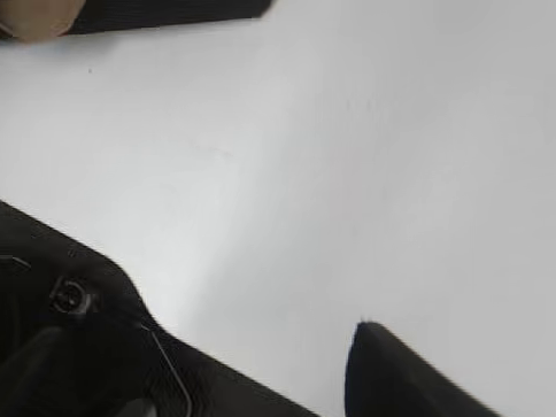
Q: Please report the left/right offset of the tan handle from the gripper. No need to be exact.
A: Left 9 cm
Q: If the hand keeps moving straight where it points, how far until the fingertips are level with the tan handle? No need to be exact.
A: 23 cm
